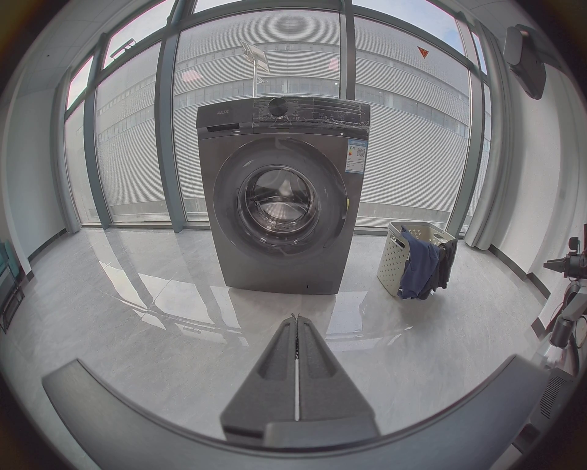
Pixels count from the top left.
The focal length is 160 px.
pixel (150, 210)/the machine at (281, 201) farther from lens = pixel (150, 210)
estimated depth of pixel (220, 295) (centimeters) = 75.1
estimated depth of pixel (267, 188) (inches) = 22.2
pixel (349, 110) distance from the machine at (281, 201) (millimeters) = 387
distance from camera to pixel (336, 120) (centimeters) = 41.0
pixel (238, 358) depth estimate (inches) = 19.1
